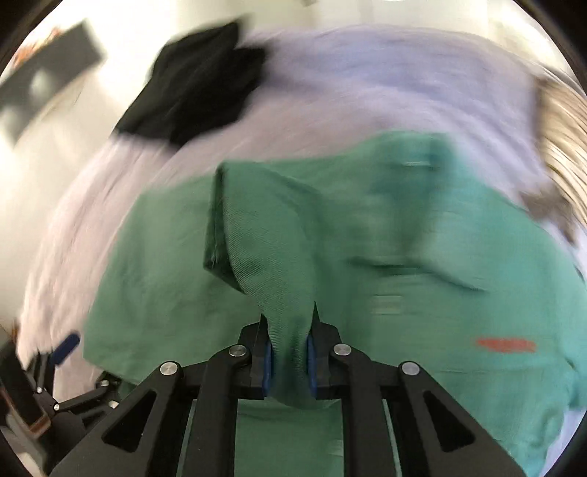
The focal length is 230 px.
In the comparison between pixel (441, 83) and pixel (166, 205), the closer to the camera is pixel (166, 205).
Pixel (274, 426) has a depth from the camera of 132 millimeters.
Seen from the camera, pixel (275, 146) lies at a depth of 269 millimeters.
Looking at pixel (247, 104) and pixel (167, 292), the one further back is pixel (247, 104).
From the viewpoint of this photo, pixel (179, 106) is 295 millimeters away.
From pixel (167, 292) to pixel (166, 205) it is 106 millimeters.
